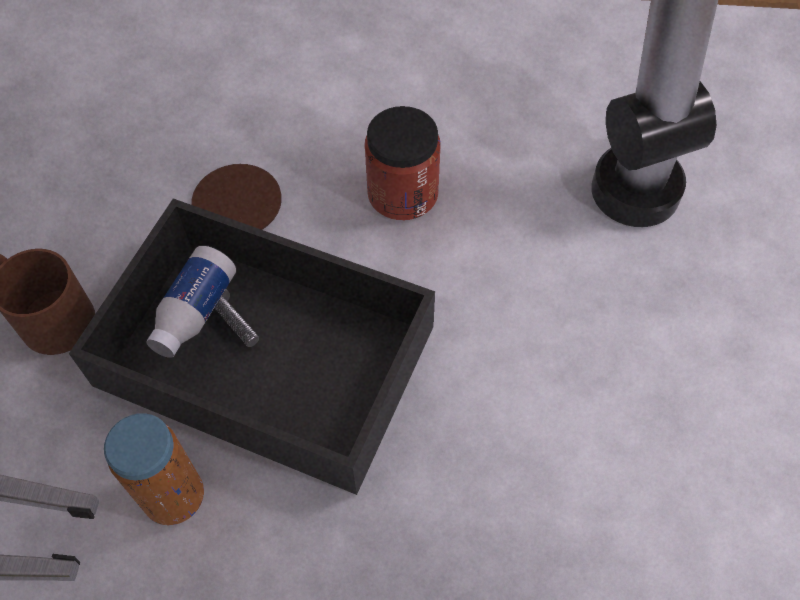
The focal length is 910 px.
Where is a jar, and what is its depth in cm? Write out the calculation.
Pixel: (154, 468)
Opposite edges: (124, 487), (184, 451)
Apparent span = √((184 - 124)² + (487 - 451)²) = 70 px
True span ≈ 5.7 cm
Distance = focal length · true span / apparent span = 910 · 5.7 / 70 = 74.1 cm
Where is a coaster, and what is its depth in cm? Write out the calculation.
Pixel: (240, 194)
Opposite edges: (203, 178), (280, 205)
Apparent span = √((280 - 203)² + (205 - 178)²) = 82 px
True span ≈ 10.0 cm
Distance = focal length · true span / apparent span = 910 · 10.0 / 82 = 111.0 cm
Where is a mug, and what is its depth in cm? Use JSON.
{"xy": [38, 290], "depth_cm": 98.4}
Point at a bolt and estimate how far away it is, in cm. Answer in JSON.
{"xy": [235, 320], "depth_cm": 95.3}
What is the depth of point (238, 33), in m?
1.20
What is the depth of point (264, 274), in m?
1.01
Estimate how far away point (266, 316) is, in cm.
98.1
